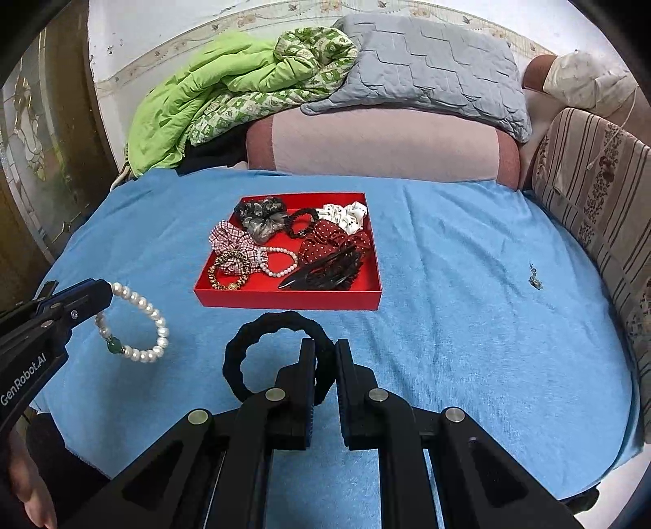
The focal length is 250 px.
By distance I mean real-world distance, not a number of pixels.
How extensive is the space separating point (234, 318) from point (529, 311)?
41.4 centimetres

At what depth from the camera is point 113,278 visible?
356 mm

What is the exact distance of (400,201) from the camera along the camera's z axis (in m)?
0.48

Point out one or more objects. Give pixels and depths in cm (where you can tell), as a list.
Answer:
- red tray [285, 299]: 29.4 cm
- blue blanket [468, 305]: 29.3 cm
- pearl bracelet [143, 322]
- small dark scrap [535, 281]: 30.5 cm
- black hair tie [261, 350]

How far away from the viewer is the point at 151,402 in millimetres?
214

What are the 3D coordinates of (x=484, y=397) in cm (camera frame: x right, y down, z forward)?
(17.4, 12.4, 20.4)

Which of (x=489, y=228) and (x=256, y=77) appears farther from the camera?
(x=256, y=77)

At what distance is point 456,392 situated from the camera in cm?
21.5

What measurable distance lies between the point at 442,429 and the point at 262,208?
15.74 inches

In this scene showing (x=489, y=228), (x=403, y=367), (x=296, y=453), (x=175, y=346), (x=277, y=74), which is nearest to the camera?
(x=296, y=453)

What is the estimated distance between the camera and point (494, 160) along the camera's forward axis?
505 millimetres

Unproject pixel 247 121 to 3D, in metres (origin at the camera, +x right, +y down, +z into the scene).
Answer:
(-0.207, -0.445, 0.575)

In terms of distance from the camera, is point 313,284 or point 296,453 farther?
point 313,284

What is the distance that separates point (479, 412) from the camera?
19.3 cm

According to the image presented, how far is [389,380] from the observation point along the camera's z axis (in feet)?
0.77

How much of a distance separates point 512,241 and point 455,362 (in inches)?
12.04

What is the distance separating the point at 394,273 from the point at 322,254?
10.6cm

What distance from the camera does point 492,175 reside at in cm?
52.9
